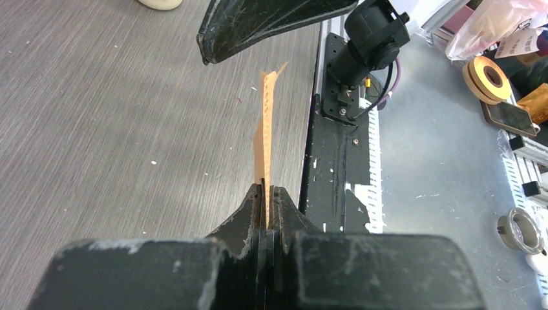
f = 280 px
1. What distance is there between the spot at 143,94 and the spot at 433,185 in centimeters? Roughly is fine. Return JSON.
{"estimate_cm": 49}
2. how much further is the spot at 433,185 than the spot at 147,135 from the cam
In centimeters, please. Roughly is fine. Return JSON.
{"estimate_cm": 15}
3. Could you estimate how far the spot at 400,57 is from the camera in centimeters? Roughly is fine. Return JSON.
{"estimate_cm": 62}
